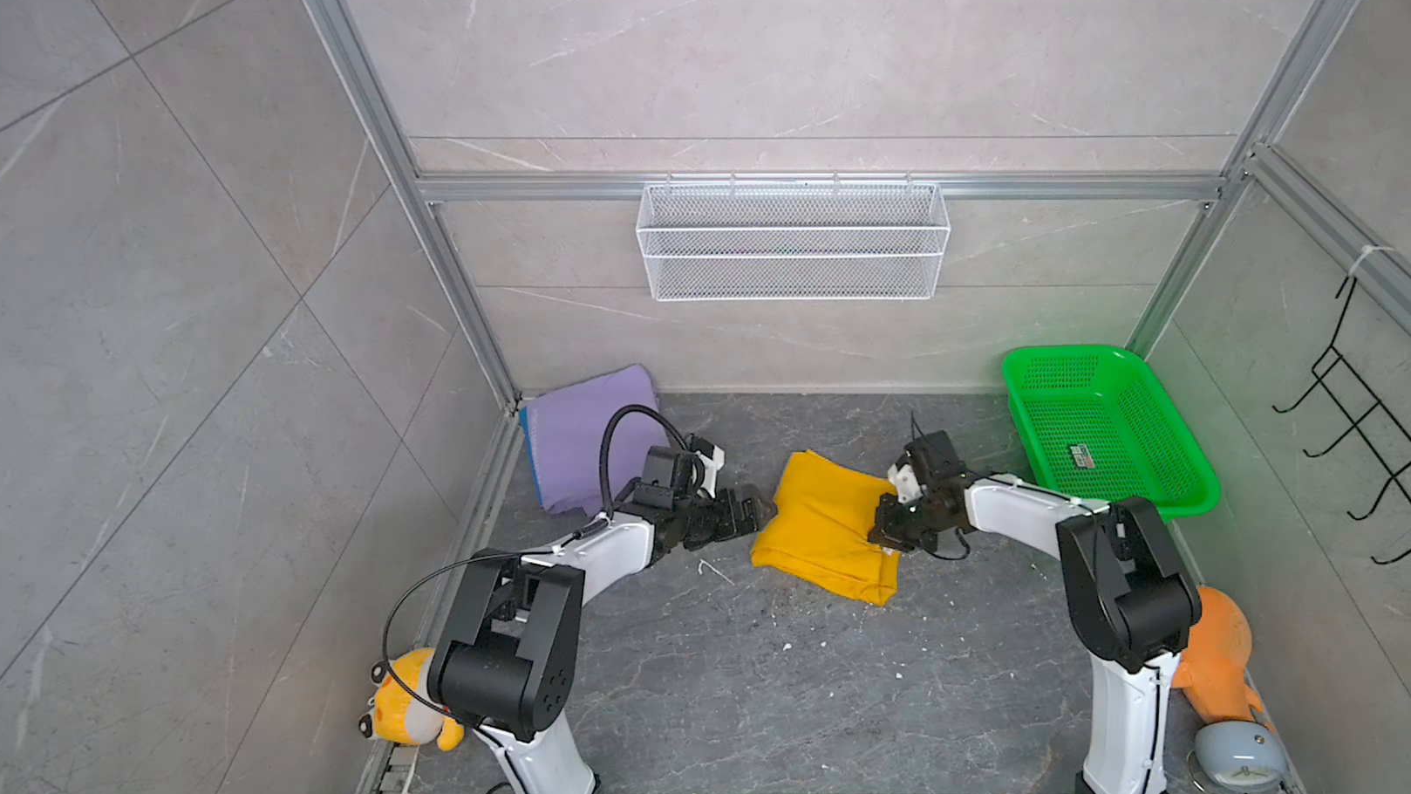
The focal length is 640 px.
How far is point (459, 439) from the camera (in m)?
1.087
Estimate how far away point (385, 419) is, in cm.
89.2
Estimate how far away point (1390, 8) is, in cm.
72.3
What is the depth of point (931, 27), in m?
0.789
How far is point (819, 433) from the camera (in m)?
1.170
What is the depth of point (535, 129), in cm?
88.4
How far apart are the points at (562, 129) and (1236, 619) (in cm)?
113.7
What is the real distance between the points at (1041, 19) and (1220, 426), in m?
0.649
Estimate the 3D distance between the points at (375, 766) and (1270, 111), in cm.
149.0
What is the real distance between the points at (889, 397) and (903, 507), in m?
0.364
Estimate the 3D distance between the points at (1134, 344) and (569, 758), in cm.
112.8
